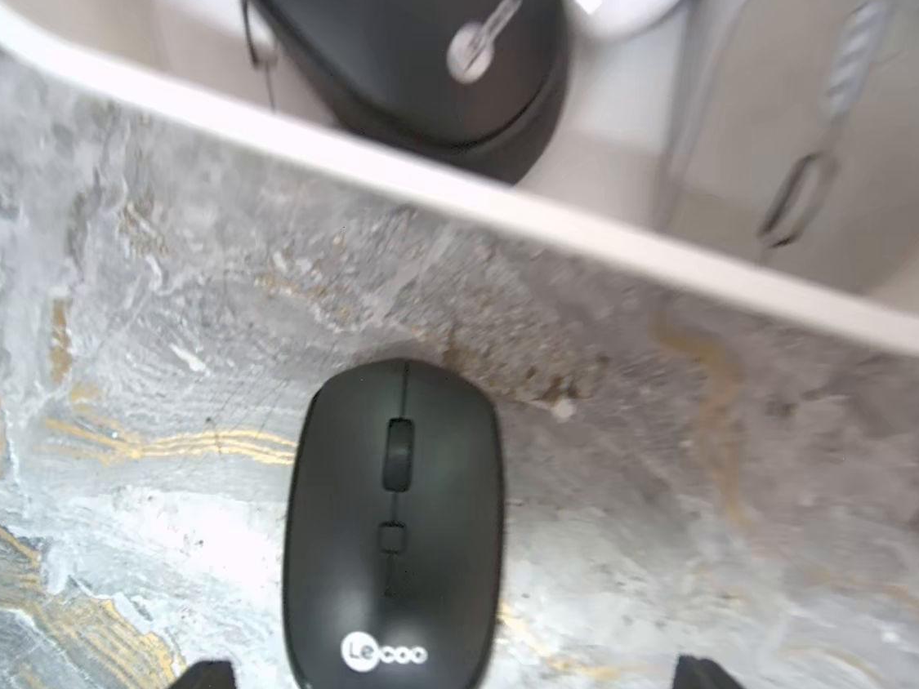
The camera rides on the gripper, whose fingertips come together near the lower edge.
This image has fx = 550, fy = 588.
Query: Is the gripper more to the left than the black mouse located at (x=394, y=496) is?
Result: no
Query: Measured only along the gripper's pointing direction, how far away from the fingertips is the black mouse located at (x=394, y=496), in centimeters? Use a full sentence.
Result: In the pointing direction, the distance still to close between the jaws and the black mouse located at (x=394, y=496) is 4.9 centimeters.
